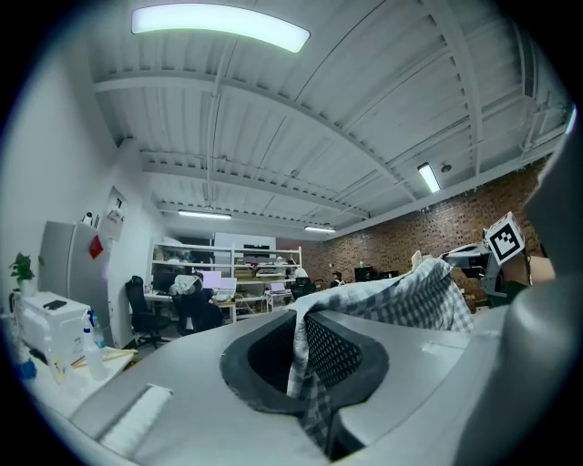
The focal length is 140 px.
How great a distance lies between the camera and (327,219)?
443.7 centimetres

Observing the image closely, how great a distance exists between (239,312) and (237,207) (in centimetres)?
265.0

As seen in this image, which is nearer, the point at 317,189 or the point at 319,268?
the point at 317,189

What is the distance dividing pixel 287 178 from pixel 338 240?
3.40 meters

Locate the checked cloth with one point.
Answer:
(401, 301)

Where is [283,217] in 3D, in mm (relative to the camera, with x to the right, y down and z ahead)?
(-339, -591, 4131)

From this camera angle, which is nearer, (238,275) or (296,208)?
(238,275)

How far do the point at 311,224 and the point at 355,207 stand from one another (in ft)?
5.36

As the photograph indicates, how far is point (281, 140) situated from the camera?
5.156 feet

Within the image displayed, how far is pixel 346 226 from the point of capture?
4776 mm

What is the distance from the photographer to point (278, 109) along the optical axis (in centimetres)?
99.9

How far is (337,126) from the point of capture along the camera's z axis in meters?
1.35

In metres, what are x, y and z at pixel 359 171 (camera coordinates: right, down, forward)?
(1.142, -1.154, 2.167)

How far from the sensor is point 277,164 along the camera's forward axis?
2.00 meters

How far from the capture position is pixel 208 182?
1.89m

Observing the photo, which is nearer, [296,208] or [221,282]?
[221,282]

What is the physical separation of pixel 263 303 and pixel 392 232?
3897mm

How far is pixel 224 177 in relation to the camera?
205.0 centimetres
